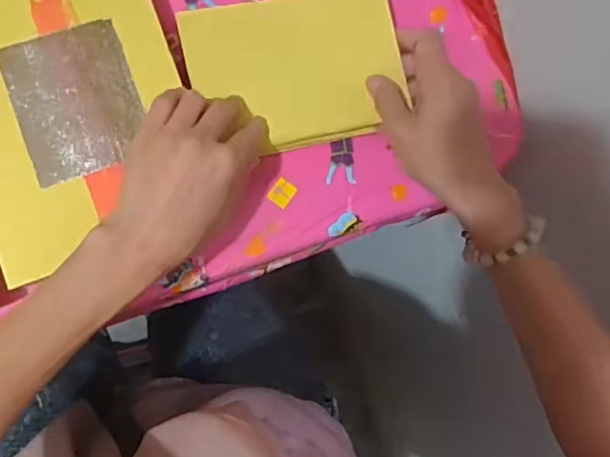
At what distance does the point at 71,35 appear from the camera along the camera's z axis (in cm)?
37.9

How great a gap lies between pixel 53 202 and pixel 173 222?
10.0 centimetres

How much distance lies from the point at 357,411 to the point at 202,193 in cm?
104.0

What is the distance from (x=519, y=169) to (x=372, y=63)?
0.184 metres

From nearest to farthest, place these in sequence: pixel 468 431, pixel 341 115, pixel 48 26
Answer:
pixel 48 26 < pixel 341 115 < pixel 468 431

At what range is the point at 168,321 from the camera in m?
0.625

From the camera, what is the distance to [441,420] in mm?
1087

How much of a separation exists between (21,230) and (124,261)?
0.095 m

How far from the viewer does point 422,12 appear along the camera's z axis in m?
0.486

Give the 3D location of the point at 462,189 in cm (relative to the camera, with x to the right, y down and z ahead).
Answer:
(9.9, -2.6, 38.5)

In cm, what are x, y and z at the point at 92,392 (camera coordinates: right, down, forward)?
(-21.4, 16.4, 54.3)

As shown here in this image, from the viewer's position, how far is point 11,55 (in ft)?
1.200

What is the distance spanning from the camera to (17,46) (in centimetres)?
36.8

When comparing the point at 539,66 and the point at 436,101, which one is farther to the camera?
the point at 539,66

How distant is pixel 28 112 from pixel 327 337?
37.81 inches

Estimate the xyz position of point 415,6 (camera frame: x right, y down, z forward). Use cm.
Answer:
(9.0, -18.9, 48.6)

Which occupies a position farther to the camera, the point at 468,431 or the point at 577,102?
the point at 468,431

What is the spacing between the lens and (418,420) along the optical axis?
1.125 m

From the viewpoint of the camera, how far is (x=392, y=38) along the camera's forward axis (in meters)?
0.432

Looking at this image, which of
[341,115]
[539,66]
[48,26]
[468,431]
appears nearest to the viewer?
[48,26]

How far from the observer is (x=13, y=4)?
1.200ft

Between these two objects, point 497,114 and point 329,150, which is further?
point 497,114

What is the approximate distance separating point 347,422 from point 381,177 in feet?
3.080
